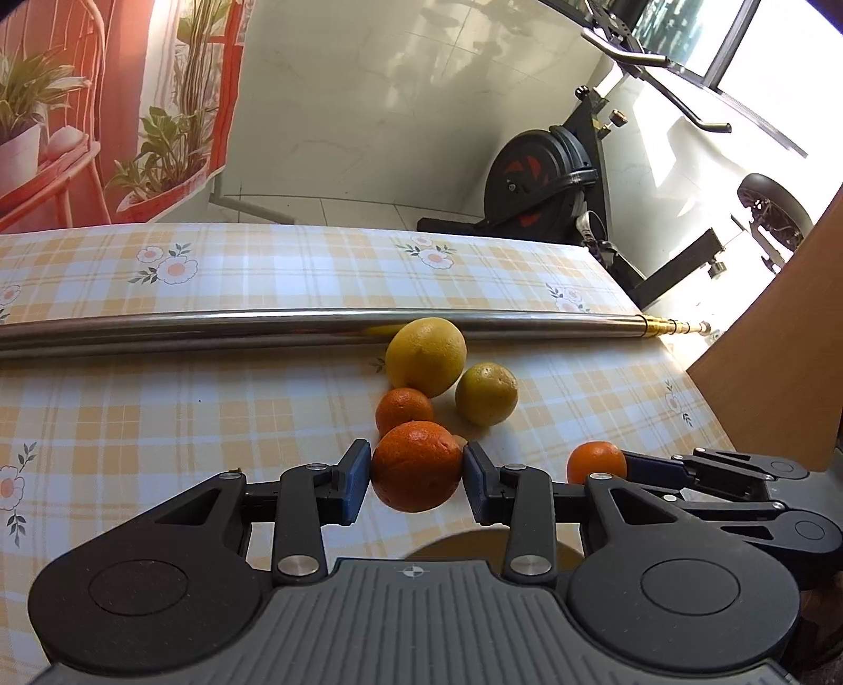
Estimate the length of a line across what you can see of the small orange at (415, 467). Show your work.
True size ≈ 3.4 cm
Opposite edges: (415, 421), (415, 511)
Size in the image = 511 - 421 = 90 px
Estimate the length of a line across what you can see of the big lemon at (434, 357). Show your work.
True size ≈ 5.3 cm
Opposite edges: (389, 344), (463, 366)
Size in the image = sqrt((463 - 389)^2 + (366 - 344)^2) = 77 px
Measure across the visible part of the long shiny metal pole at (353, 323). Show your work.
True size ≈ 2.6 cm
Opposite edges: (353, 309), (354, 343)
Size in the image = sqrt((354 - 353)^2 + (343 - 309)^2) = 34 px
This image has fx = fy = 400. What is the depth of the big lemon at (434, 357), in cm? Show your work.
Distance from the camera = focal length * true size / size in the image = 400 * 5.3 / 77 = 27.5 cm
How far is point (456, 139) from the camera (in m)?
1.323
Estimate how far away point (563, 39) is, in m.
1.045
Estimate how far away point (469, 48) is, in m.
1.029
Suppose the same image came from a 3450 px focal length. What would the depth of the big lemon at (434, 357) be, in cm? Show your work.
Distance from the camera = focal length * true size / size in the image = 3450 * 5.3 / 77 = 237.5 cm
